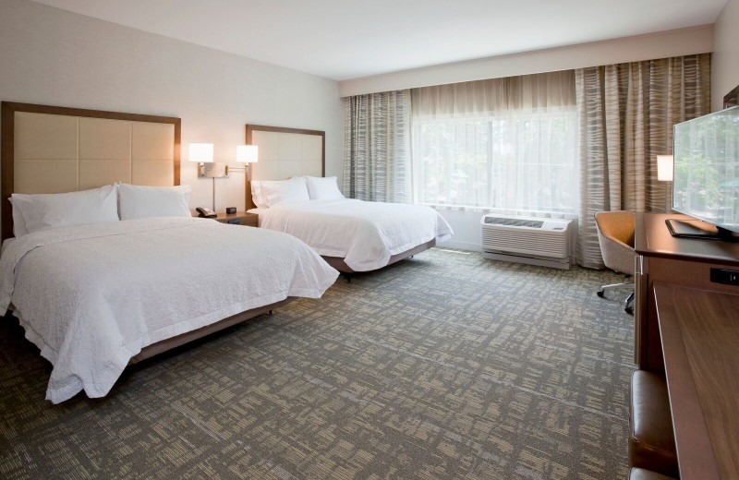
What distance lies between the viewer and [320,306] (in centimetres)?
384

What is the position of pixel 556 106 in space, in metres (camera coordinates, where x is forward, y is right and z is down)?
(5.35, 2.40, -1.71)

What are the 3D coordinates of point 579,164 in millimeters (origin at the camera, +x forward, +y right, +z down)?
(5109, 2575, -922)

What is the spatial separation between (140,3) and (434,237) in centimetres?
405

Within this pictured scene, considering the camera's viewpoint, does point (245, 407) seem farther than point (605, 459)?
Yes

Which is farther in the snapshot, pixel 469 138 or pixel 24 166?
pixel 469 138

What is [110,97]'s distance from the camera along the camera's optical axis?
4.13 meters

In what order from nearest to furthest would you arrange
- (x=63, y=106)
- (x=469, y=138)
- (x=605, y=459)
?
1. (x=605, y=459)
2. (x=63, y=106)
3. (x=469, y=138)

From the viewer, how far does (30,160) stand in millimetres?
3633

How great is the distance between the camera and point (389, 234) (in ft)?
15.1

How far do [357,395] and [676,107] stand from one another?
4559mm

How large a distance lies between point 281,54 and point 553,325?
4.41 meters

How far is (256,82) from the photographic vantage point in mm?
5543

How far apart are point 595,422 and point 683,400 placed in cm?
143

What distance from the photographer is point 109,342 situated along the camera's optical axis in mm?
2131

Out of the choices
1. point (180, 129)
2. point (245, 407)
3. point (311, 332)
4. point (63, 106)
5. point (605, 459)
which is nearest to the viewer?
point (605, 459)

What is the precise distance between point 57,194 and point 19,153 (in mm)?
436

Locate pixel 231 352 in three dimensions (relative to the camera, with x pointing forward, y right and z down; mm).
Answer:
(2891, -957, 778)

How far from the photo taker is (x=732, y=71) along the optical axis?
3354 millimetres

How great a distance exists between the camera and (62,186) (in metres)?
3.82

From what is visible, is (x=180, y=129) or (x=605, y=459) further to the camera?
(x=180, y=129)

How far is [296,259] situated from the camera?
3340 millimetres

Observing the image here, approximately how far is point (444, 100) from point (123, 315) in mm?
5285
